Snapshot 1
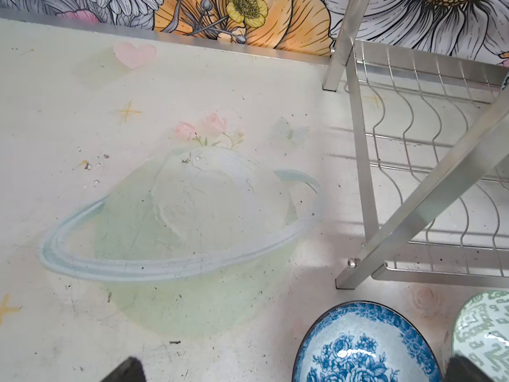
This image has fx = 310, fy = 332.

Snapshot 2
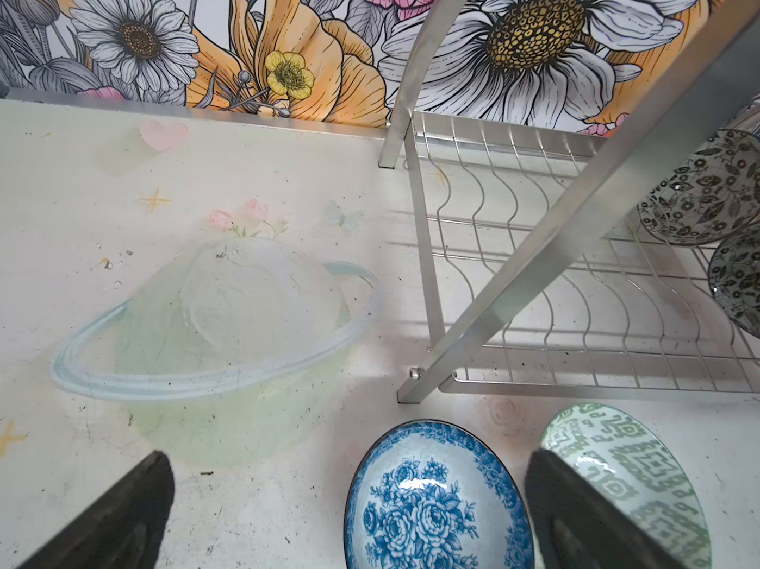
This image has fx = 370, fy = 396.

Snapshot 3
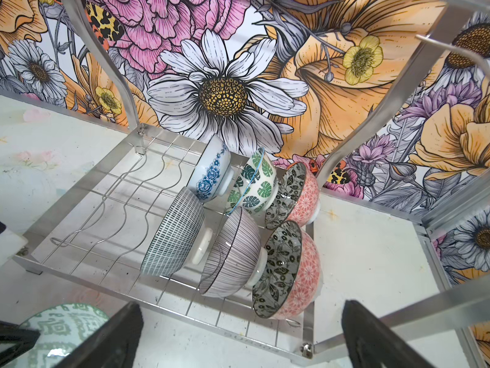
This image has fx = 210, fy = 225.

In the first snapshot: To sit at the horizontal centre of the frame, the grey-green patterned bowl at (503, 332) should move left.
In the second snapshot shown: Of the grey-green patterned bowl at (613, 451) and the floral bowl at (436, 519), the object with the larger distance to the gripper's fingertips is the grey-green patterned bowl.
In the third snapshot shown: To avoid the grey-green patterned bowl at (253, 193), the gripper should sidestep left.
